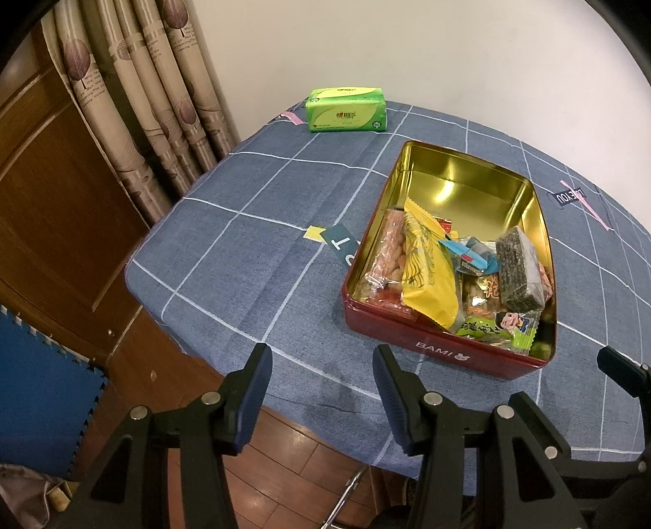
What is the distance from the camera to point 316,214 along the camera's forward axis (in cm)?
28.1

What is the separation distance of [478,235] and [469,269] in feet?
0.331

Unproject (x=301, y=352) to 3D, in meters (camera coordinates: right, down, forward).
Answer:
(-0.019, 0.070, 0.194)

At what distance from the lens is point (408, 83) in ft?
1.408

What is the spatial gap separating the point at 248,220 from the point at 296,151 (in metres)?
0.157

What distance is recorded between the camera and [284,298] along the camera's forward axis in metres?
0.224

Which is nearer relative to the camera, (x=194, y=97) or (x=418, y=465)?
(x=418, y=465)

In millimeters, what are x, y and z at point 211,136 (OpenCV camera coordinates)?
(-383, -444, 728)

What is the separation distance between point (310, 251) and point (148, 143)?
68.2 centimetres

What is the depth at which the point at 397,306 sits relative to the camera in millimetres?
166

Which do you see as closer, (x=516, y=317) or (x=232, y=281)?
(x=516, y=317)

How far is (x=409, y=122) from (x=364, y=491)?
844 millimetres

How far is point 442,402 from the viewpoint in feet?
0.221

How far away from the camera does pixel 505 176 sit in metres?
0.248

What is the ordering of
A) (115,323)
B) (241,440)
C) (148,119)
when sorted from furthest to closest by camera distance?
(115,323), (148,119), (241,440)

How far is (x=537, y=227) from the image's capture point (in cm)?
20.4

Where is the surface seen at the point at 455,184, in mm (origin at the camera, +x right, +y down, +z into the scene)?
(172, -108, 294)

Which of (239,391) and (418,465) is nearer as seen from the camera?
(239,391)

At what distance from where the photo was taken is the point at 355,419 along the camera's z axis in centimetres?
16.1

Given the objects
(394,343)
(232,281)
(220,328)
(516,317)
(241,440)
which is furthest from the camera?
(232,281)

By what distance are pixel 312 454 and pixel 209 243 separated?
23.33 inches

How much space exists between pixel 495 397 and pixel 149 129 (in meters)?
0.874

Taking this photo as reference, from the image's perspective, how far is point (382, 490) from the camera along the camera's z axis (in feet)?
0.974
